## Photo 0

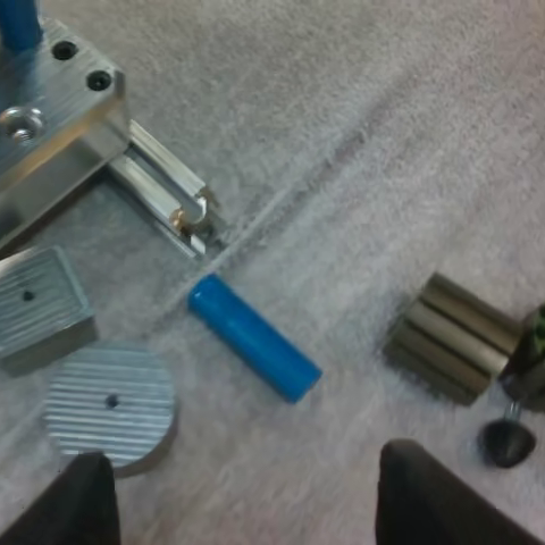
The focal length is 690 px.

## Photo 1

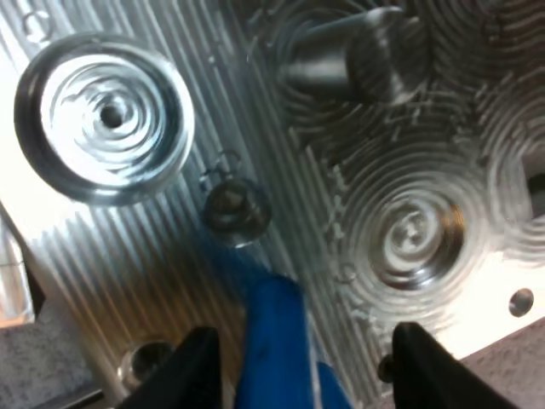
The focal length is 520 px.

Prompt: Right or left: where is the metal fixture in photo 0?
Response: right

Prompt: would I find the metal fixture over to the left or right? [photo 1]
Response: left

